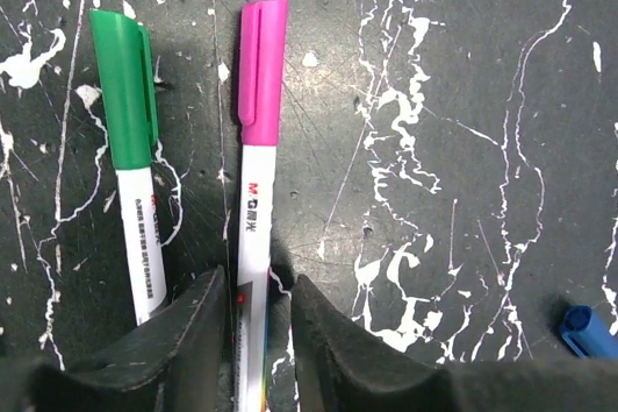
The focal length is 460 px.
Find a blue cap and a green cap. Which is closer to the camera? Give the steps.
Blue cap: pixel (583, 329), depth ≈ 16.9 cm
Green cap: pixel (121, 40), depth ≈ 11.9 cm
Comparison: 11.9 < 16.9
Answer: green cap
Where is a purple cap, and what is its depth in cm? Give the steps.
Position in the image: (263, 16)
Opposite edges: (255, 145), (265, 0)
Size in pixels = √((265 − 255)² + (145 − 0)²) = 145 px
True size ≈ 3.9 cm
Distance = focal length × true size ÷ size in pixels = 460 × 3.9 ÷ 145 = 12.4 cm
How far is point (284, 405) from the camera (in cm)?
16.8
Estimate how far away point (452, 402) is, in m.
0.03
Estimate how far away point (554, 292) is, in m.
0.18
